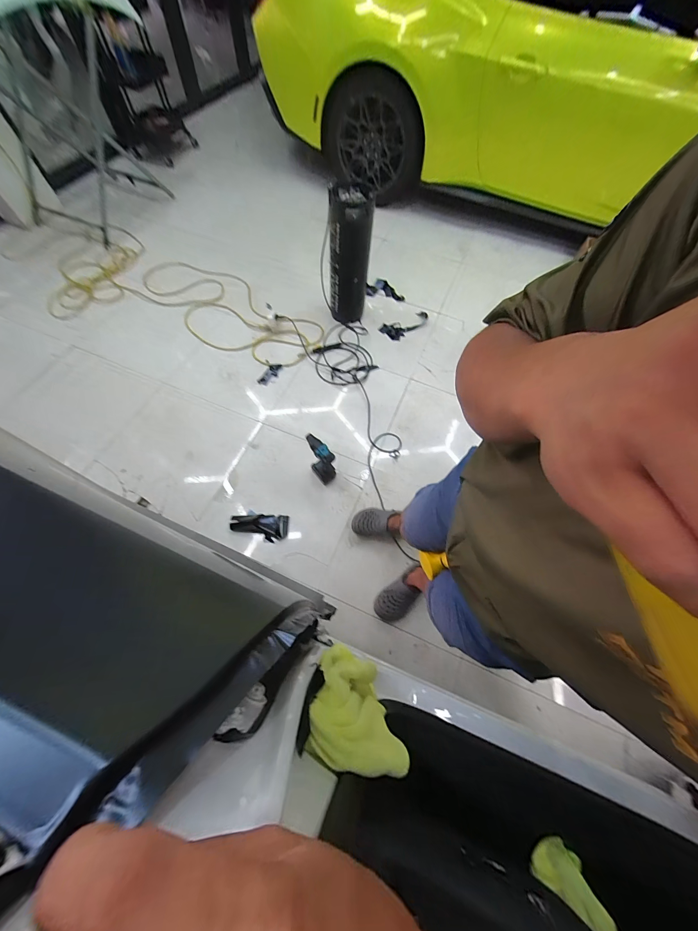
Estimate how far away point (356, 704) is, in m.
0.373
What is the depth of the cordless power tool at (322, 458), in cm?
130.5
